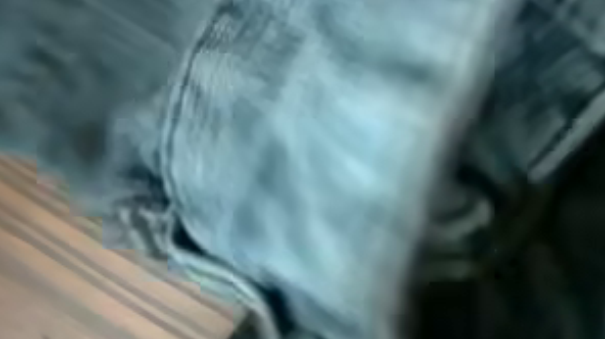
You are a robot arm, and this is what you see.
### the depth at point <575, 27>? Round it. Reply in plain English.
The distance from the camera to point <575, 27> is 13 centimetres.

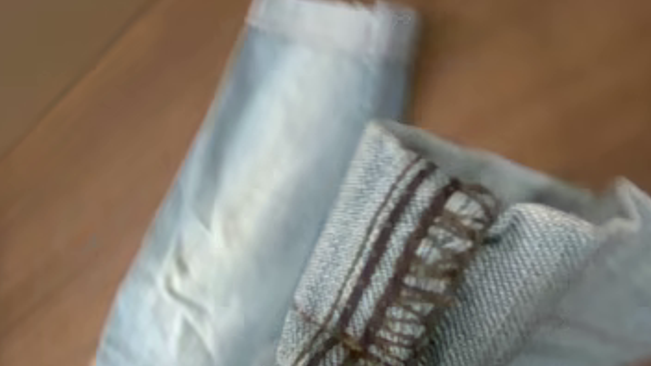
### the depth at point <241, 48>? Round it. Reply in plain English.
The distance from the camera to point <241, 48> is 53 centimetres.

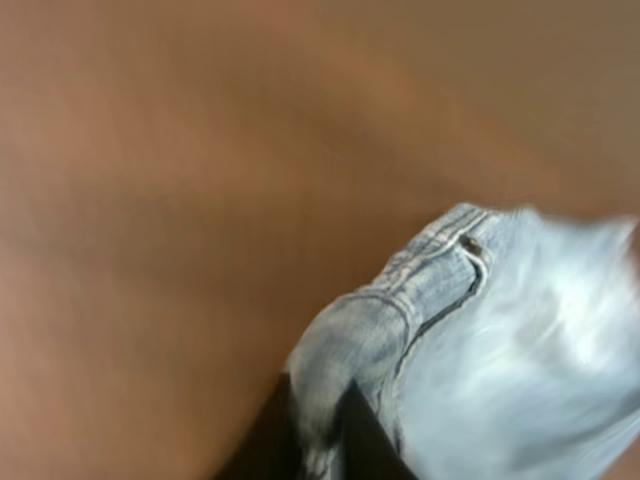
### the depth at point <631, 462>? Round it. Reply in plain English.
The distance from the camera to point <631, 462> is 38 centimetres.

